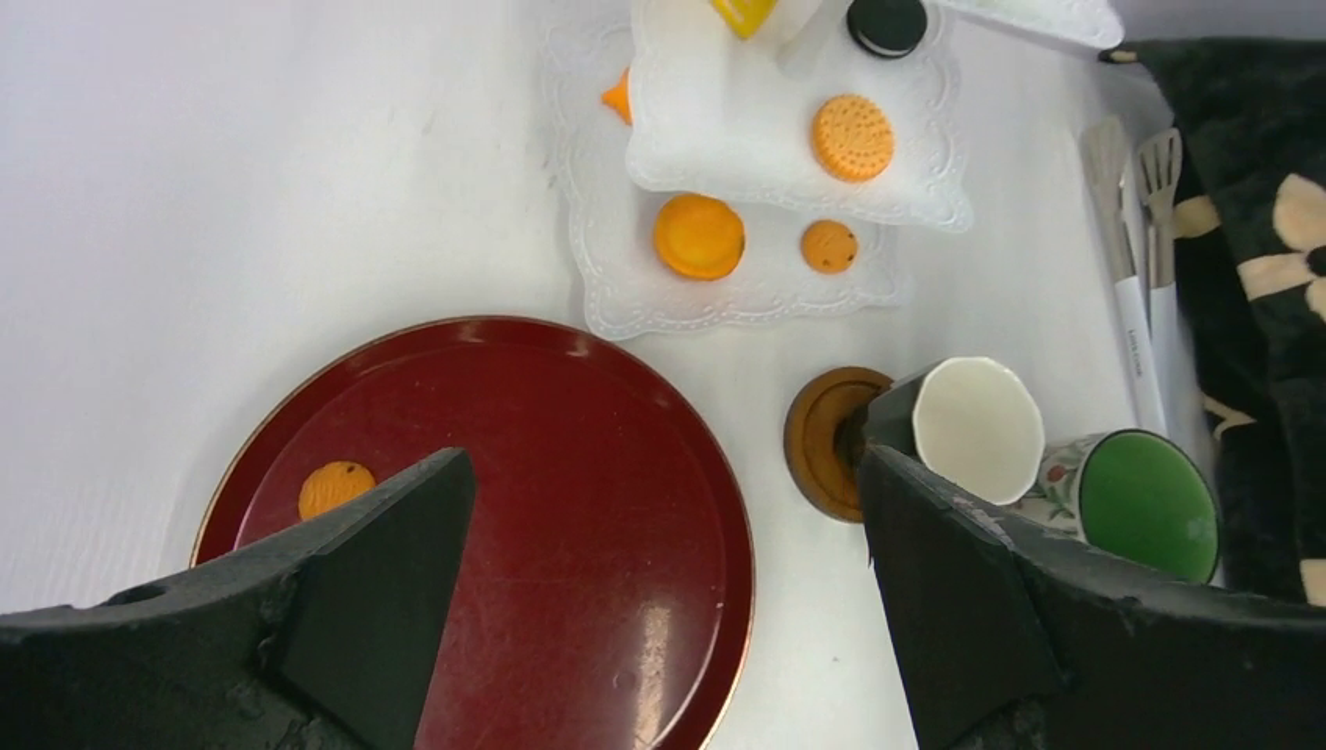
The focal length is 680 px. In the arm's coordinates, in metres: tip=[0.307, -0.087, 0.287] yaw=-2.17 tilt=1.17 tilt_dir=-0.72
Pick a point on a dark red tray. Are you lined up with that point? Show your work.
Dark red tray: pixel (596, 636)
Spot straight below the gripper: (548, 528)
Gap right in the picture ~ 0.031 m
Gap up in the picture ~ -0.063 m
Picture right, in the arm's axes = (cos(yaw), sin(yaw)) = (cos(-2.17), sin(-2.17)) = (-0.564, -0.826)
Picture up, in the arm's axes = (-sin(yaw), cos(yaw)) = (0.826, -0.564)
Move = gap right * picture right + gap up * picture up = 0.031 * (-0.564, -0.826) + (-0.063) * (0.826, -0.564) = (-0.070, 0.010) m
New position = tip + move = (0.307, -0.087) + (-0.070, 0.010) = (0.237, -0.077) m
Distance to move = sqrt((-0.070)**2 + 0.010**2) = 0.071 m
Lined up (within 0.02 m)? 0.071 >= 0.02, so no
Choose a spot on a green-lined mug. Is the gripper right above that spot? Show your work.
Green-lined mug: pixel (1120, 492)
Spot straight below the gripper: (548, 528)
Gap right in the picture ~ 0.307 m
Gap up in the picture ~ 0.013 m
Picture right, in the arm's axes = (cos(yaw), sin(yaw)) = (cos(-2.17), sin(-2.17)) = (-0.564, -0.826)
Picture up, in the arm's axes = (-sin(yaw), cos(yaw)) = (0.826, -0.564)
Move = gap right * picture right + gap up * picture up = 0.307 * (-0.564, -0.826) + 0.013 * (0.826, -0.564) = (-0.162, -0.261) m
New position = tip + move = (0.307, -0.087) + (-0.162, -0.261) = (0.145, -0.348) m
Distance to move = sqrt((-0.162)**2 + (-0.261)**2) = 0.307 m
Lined up (within 0.02 m)? 0.307 >= 0.02, so no
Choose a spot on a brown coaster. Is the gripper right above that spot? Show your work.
Brown coaster: pixel (845, 389)
Spot straight below the gripper: (548, 528)
Gap right in the picture ~ 0.201 m
Gap up in the picture ~ 0.095 m
Picture right, in the arm's axes = (cos(yaw), sin(yaw)) = (cos(-2.17), sin(-2.17)) = (-0.564, -0.826)
Picture up, in the arm's axes = (-sin(yaw), cos(yaw)) = (0.826, -0.564)
Move = gap right * picture right + gap up * picture up = 0.201 * (-0.564, -0.826) + 0.095 * (0.826, -0.564) = (-0.035, -0.220) m
New position = tip + move = (0.307, -0.087) + (-0.035, -0.220) = (0.272, -0.307) m
Distance to move = sqrt((-0.035)**2 + (-0.220)**2) = 0.223 m
Lined up (within 0.02 m)? 0.223 >= 0.02, so no
